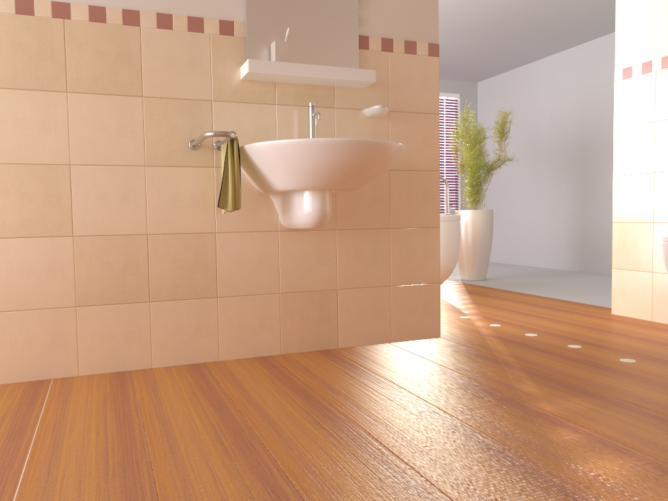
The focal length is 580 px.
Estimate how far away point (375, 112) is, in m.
2.554
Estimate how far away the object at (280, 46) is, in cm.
236.2
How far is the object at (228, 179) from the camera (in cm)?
221.4
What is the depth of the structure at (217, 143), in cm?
219.0
